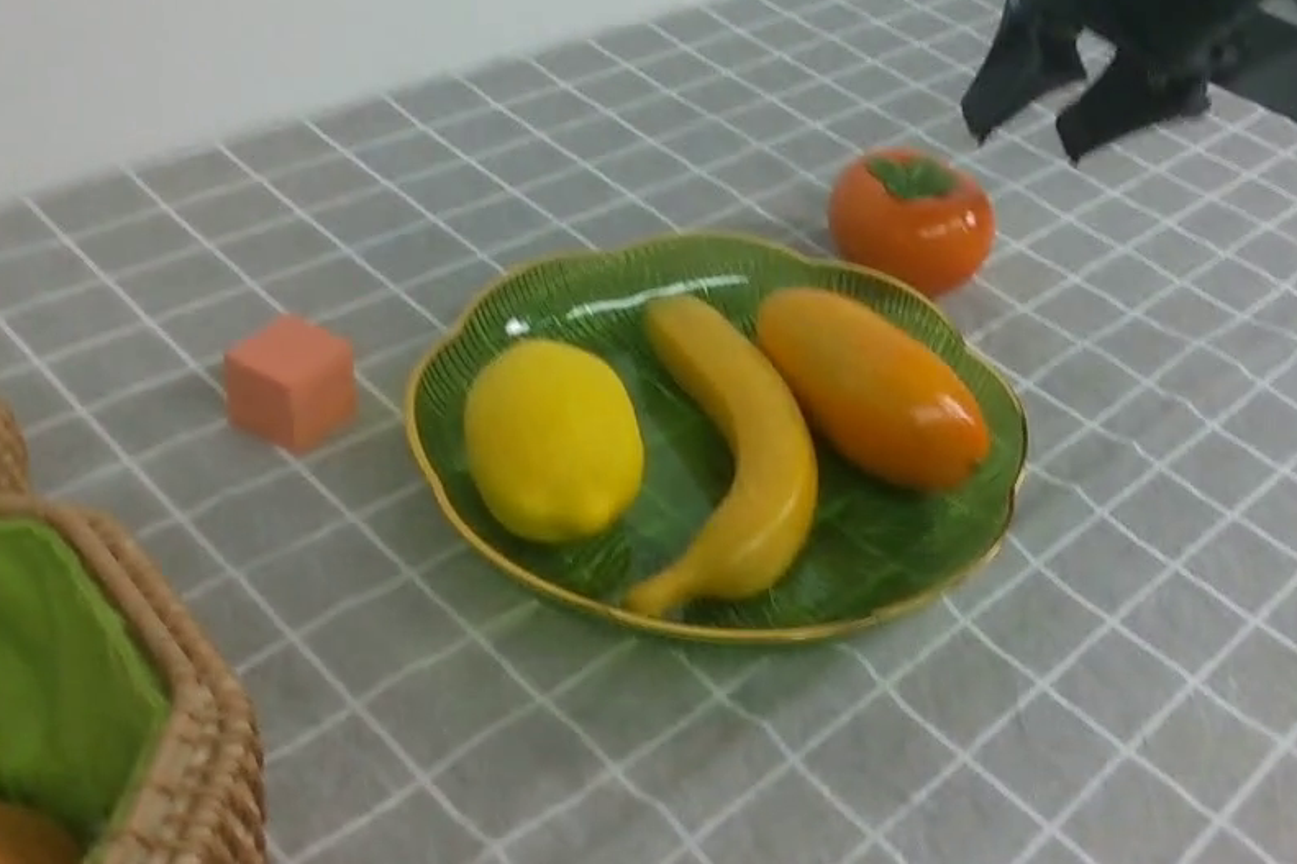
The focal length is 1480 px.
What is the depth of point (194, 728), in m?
0.347
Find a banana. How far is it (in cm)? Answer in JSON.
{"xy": [732, 566], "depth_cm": 54.0}
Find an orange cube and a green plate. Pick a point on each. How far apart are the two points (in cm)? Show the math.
Orange cube: at (294, 361), depth ≈ 58.2 cm
Green plate: at (899, 541), depth ≈ 59.2 cm
Difference across the image ≈ 24.8 cm
Depth difference = 59.2 - 58.2 = 1.0 cm
Distance = √(difference across the image² + depth difference²) = √(24.8² + 1.0²) = 24.8 cm
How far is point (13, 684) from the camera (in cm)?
40.9
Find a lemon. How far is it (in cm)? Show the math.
Pixel: (556, 456)
Edge pixels: (536, 340), (569, 540)
Apparent size = √((569 - 536)² + (540 - 340)²) = 203 px
Real size ≈ 7.9 cm
Distance from the camera = focal length · real size / apparent size = 1480 · 7.9 / 203 = 57.6 cm
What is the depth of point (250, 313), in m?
0.657
